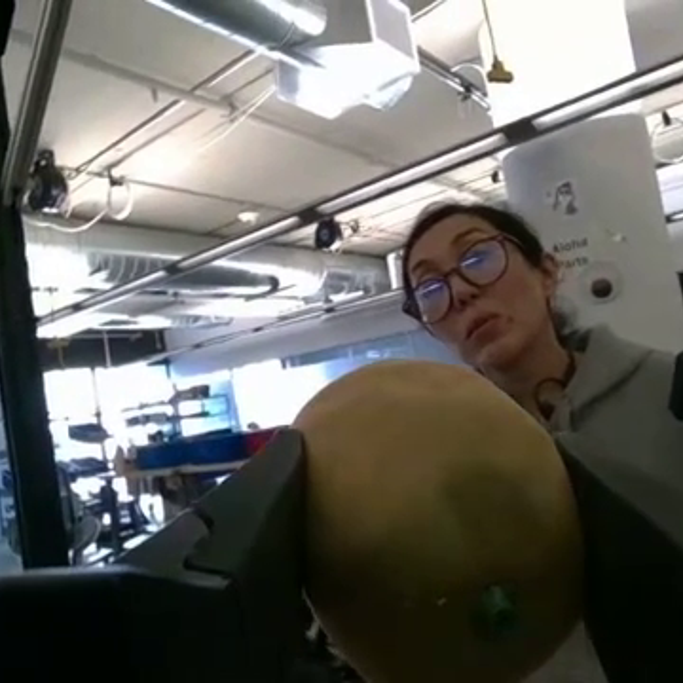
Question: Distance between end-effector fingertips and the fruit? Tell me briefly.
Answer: Around 2.7 centimeters, I'd say.

